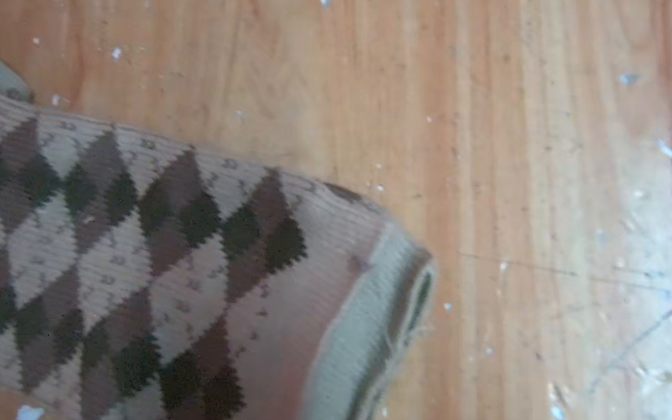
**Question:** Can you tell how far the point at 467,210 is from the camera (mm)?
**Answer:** Approximately 132 mm.

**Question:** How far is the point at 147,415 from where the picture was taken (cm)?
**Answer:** Maybe 13.4 cm.

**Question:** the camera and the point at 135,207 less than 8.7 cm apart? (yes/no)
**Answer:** No

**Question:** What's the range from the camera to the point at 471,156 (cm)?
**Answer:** It's about 13.4 cm away.

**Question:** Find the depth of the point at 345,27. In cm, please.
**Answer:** The point at 345,27 sits about 15.3 cm away.

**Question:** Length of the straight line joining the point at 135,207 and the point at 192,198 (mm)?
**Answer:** Roughly 19 mm in a straight line.

